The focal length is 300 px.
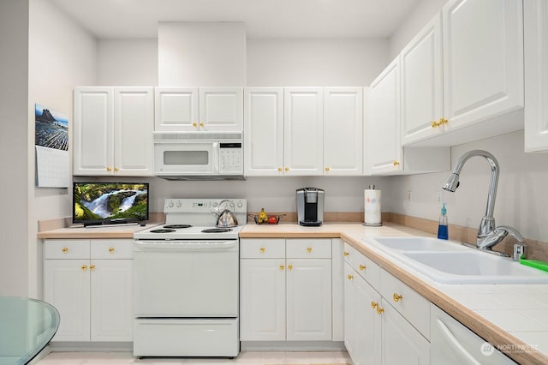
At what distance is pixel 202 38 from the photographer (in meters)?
2.82

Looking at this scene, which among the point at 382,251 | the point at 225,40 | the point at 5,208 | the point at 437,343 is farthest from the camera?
the point at 225,40

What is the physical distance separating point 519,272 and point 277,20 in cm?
256

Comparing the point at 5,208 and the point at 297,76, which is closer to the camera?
the point at 5,208

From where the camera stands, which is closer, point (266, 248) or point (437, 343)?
point (437, 343)

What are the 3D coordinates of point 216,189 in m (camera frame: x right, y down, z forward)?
(-0.59, 0.07, 3.06)

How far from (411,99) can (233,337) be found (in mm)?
2069

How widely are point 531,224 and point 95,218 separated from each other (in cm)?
307

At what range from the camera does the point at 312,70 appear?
122 inches

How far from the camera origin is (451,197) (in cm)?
204

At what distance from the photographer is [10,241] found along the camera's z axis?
221 cm

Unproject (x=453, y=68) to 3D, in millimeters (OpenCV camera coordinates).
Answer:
(849, -537, 1431)

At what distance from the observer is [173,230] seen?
8.24 feet

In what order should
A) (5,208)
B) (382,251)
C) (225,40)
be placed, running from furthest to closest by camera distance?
(225,40)
(5,208)
(382,251)

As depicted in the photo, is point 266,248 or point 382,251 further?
point 266,248

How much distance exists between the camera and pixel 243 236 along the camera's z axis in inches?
92.5

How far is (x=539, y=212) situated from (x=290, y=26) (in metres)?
2.41

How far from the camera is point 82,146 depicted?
2.74 metres

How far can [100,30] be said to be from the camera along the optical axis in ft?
9.65

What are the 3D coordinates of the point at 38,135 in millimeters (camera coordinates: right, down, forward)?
(-1792, -354, 2295)

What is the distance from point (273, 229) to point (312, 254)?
389 millimetres

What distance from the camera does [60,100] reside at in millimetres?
2574

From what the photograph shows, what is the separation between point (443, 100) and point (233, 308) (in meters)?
1.94
